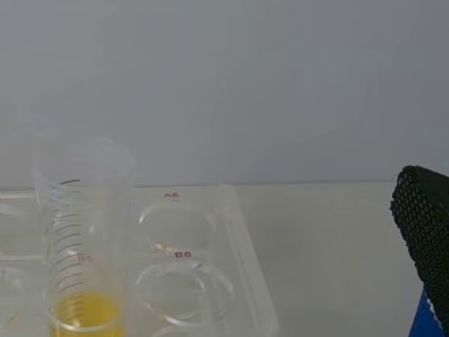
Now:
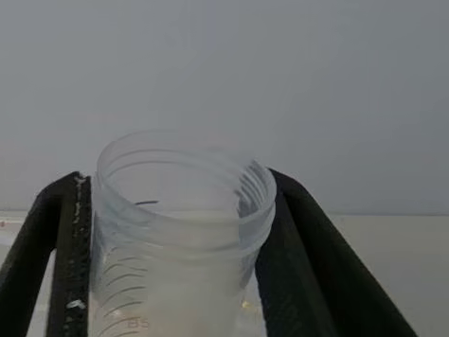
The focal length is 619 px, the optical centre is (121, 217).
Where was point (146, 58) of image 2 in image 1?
[109, 69]
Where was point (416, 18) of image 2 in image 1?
[316, 30]
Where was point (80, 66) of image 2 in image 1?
[58, 78]
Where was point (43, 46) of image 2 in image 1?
[29, 65]
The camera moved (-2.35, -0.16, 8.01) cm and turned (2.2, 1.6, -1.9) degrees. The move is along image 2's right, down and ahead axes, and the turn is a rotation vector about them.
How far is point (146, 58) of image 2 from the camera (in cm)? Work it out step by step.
Match in image 1: (109, 69)
Lens distortion: small
Corrected for the turn = (109, 69) rotated by (-2.2, -1.6, 1.9) degrees = (96, 93)
Parallax in x = 96 - 146 = -50 px
Pixels from centre = 96 - 121 = -25 px
Depth = (focal length · move right - pixels from centre · move ahead) / parallax = (619 · (-2.35) - (-25) · 8.01) / (-50) = (-1454.65 - (-200.25)) / (-50) = -1254.4 / (-50) = 25.1 cm
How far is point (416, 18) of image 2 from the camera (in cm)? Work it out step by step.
Match in image 1: (316, 30)
Lens distortion: small
Corrected for the turn = (316, 30) rotated by (-2.2, -1.6, 1.9) degrees = (301, 63)
Parallax in x = 301 - 416 = -115 px
Pixels from centre = 301 - 121 = 180 px
Depth = (focal length · move right - pixels from centre · move ahead) / parallax = (619 · (-2.35) - 180 · 8.01) / (-115) = (-1454.65 - 1441.8) / (-115) = -2896.45 / (-115) = 25.2 cm
